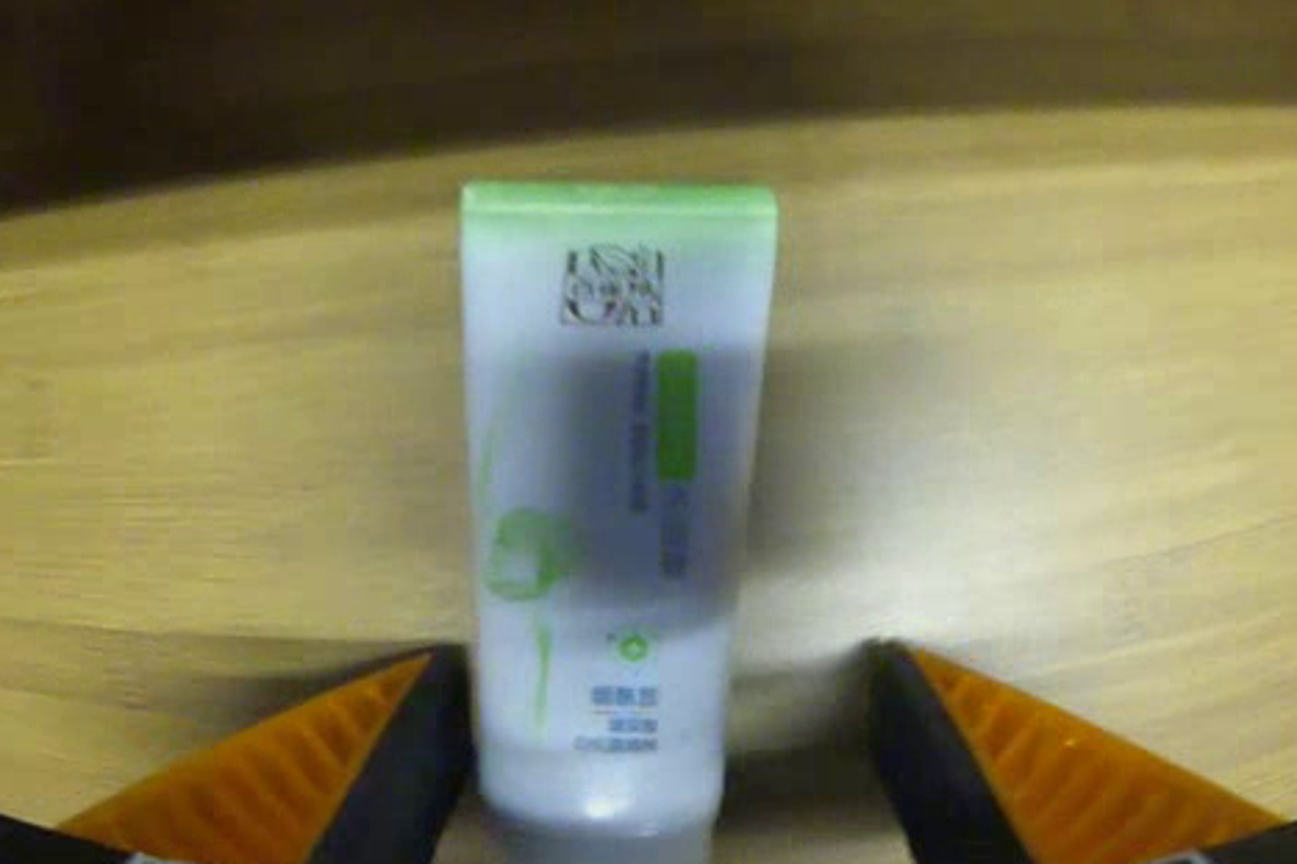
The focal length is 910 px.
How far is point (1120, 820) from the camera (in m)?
0.085
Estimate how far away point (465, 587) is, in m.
0.150
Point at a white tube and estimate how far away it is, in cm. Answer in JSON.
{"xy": [579, 598], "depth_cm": 11.6}
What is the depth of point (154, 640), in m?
0.145
